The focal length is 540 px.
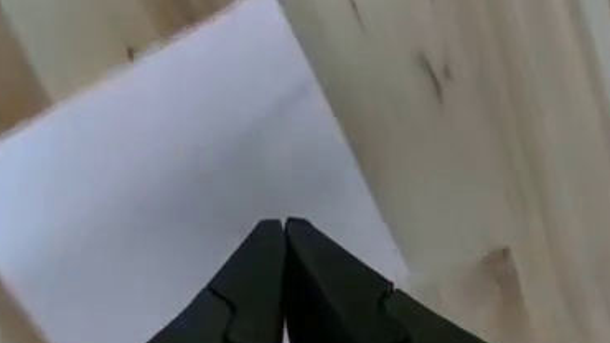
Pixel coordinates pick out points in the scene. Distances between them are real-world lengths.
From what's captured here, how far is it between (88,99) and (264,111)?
0.117 ft

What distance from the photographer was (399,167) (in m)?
0.126

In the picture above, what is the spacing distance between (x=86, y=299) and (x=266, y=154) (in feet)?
0.160

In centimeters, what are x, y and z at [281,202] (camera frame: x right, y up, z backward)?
(-0.5, -0.6, -11.6)

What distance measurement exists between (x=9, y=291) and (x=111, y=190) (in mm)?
30

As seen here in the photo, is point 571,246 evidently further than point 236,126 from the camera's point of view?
Yes

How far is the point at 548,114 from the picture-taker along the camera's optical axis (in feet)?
0.444

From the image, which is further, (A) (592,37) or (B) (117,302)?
(A) (592,37)

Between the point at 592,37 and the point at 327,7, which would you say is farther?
the point at 592,37

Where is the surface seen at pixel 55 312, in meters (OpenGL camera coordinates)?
(-0.052, -0.030, -0.107)

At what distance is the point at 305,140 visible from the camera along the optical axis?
0.115 metres

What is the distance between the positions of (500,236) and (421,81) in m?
0.045

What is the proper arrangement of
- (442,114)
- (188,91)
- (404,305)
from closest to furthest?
1. (404,305)
2. (188,91)
3. (442,114)

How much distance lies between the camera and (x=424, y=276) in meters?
0.134

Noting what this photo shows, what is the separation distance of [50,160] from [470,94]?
0.308ft

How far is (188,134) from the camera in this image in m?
0.108

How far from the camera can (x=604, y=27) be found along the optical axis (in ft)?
0.443

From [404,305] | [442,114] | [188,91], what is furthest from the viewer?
[442,114]

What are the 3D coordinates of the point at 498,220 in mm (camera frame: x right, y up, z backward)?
(47, -12, -137)

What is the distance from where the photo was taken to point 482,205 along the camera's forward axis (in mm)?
135

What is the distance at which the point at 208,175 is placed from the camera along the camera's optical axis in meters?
0.111

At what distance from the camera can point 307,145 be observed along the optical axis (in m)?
0.115
